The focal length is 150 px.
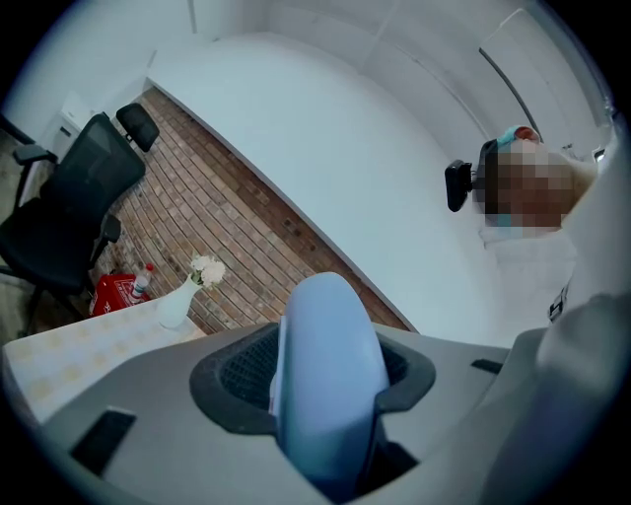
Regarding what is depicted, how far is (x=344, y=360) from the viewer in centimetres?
7.2

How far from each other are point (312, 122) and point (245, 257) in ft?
2.950

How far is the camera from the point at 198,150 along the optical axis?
713 mm

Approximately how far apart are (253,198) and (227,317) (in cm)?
66.1

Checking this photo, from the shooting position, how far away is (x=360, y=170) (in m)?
0.774

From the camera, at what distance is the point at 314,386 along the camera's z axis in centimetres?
6.4

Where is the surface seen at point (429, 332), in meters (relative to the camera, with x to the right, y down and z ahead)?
(0.810, 0.583, 0.830)

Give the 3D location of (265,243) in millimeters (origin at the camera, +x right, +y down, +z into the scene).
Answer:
(-267, -44, 773)

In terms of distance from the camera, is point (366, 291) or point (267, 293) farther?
point (366, 291)

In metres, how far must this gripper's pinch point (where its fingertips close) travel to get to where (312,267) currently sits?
0.717

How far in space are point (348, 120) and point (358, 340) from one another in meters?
1.217

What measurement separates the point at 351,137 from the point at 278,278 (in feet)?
3.169

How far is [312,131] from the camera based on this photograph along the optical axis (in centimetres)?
74.2

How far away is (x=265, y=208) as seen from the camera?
2.601ft

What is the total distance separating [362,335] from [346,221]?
0.690 metres

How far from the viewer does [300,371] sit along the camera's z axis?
0.074m

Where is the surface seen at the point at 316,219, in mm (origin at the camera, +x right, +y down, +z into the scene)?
(6, -152, 701)

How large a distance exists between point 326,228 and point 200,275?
0.552m

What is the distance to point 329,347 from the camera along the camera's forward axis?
0.261 ft

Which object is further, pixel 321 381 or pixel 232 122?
pixel 232 122

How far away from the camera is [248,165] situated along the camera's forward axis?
694 millimetres

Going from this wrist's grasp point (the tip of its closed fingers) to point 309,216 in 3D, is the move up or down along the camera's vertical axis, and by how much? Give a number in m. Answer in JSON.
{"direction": "up", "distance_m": 0.219}

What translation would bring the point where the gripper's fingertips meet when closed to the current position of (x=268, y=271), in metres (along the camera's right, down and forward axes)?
(-0.256, 0.055, 0.651)

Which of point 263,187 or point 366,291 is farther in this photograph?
point 366,291

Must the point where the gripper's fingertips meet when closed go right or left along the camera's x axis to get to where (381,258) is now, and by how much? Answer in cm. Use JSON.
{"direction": "right", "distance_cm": 34.3}
